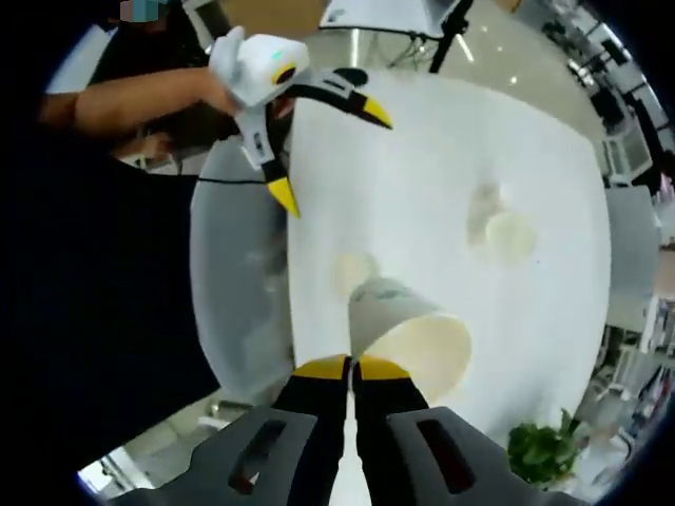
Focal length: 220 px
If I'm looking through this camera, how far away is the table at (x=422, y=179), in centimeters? 42
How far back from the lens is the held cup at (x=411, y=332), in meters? 0.09
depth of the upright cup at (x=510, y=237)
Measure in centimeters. 34
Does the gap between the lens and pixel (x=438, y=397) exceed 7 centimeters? Yes.
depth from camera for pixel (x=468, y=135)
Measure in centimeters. 42
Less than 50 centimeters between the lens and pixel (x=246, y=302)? Yes.
